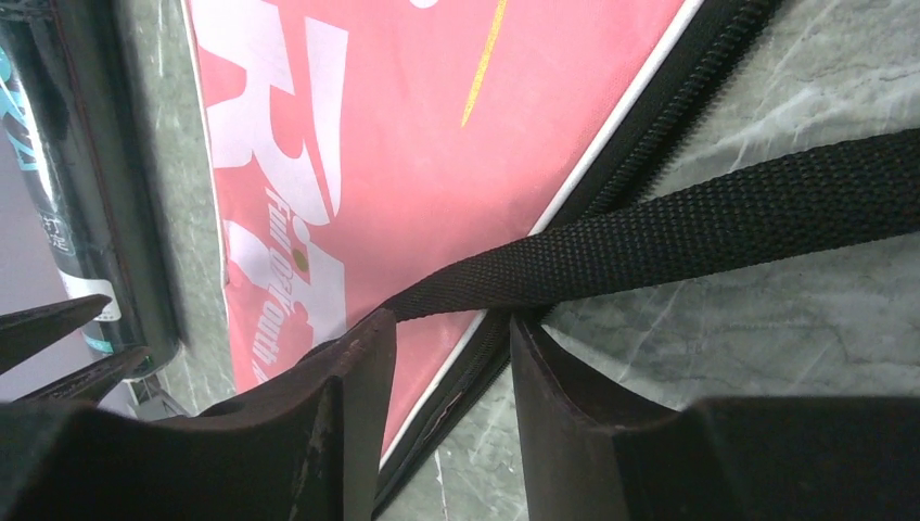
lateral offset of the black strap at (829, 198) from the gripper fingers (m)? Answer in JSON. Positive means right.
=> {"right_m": 0.071}
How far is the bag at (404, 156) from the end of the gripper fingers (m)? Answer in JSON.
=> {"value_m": 0.053}
